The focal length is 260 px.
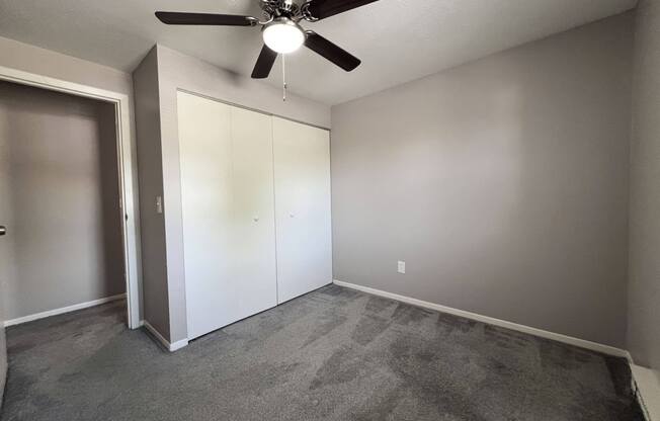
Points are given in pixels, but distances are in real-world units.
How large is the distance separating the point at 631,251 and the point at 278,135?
2.91 metres

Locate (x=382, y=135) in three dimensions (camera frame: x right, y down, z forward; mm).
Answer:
(578, -836, 2867)

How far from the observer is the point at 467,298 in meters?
2.39

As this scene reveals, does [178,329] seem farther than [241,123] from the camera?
No

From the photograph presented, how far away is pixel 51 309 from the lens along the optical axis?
102 inches

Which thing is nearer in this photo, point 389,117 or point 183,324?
point 183,324

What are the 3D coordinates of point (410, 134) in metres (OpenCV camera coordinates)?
(0.83, -0.79, 2.66)

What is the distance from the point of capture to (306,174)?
3.04 m

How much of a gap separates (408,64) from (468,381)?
244 cm

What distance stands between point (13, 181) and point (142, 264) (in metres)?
1.48

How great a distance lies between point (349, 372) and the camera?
5.56 ft

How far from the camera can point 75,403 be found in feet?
4.86

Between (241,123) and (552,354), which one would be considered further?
(241,123)

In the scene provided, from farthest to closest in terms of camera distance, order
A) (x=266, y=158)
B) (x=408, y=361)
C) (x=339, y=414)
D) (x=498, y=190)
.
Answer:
(x=266, y=158) > (x=498, y=190) > (x=408, y=361) > (x=339, y=414)

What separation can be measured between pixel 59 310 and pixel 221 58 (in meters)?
2.97

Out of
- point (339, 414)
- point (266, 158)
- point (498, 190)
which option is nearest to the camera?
point (339, 414)

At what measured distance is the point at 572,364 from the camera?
5.63ft

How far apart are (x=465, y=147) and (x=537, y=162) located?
1.78 ft

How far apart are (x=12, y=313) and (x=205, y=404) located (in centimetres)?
244

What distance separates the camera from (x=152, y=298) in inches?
86.8

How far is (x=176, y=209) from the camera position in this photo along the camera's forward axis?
1979 millimetres

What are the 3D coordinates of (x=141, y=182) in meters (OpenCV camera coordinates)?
(-1.62, -0.24, 2.22)

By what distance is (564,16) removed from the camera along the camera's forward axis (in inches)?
67.6
